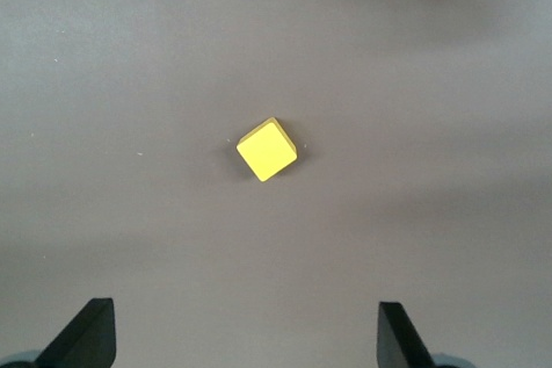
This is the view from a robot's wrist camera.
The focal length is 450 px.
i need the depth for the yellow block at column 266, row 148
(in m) 0.485 m
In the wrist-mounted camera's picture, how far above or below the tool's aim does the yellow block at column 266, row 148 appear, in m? up 0.024 m
